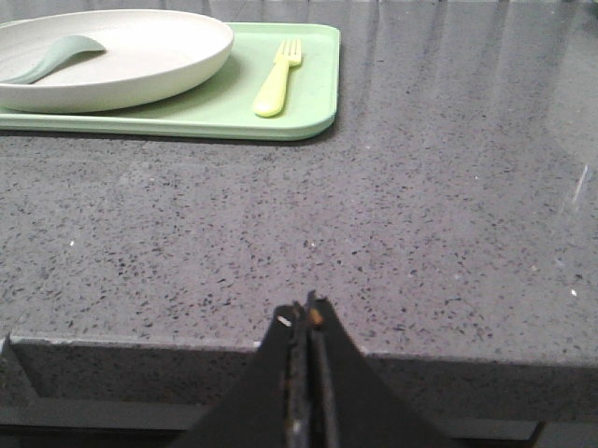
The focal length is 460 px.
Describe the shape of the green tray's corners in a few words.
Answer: Rounded corners
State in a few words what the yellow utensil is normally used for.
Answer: Picking up and eating food
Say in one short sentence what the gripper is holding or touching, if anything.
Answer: The gripper does not appear to be holding anything.
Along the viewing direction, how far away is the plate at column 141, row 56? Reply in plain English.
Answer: It's roughly 17.5 inches from the lens.
